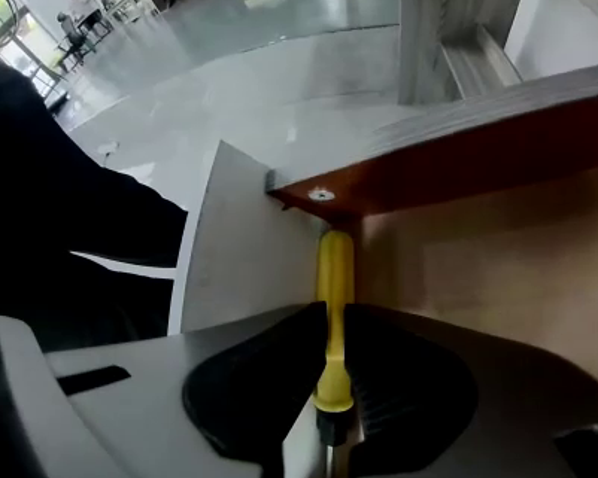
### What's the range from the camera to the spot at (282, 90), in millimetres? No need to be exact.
~871 mm

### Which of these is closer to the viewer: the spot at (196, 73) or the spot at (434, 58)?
The spot at (434, 58)

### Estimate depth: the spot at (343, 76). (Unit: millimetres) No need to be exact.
~749 mm

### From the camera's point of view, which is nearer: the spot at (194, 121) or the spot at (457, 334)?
The spot at (457, 334)

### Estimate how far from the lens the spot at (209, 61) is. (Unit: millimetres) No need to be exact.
~772 mm

